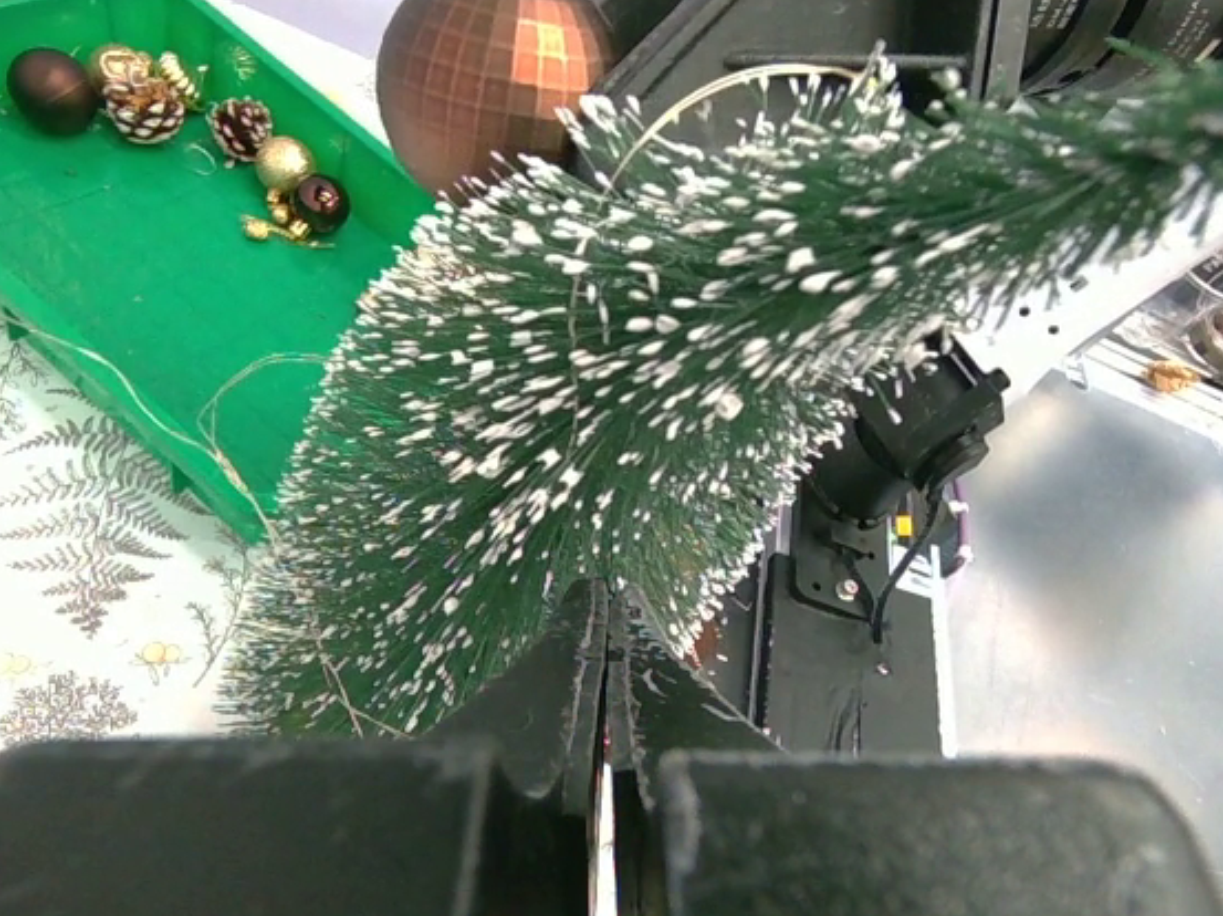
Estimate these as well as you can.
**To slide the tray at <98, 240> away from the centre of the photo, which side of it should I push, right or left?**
right

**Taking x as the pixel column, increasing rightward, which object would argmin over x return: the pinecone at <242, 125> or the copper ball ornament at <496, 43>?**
the pinecone

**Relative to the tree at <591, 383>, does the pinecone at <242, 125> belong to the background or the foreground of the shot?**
the background

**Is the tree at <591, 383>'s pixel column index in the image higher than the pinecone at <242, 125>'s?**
yes

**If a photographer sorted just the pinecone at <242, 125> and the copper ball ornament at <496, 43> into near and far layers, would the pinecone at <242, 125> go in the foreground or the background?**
the background

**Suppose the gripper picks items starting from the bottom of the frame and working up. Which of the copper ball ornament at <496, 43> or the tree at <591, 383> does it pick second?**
the copper ball ornament

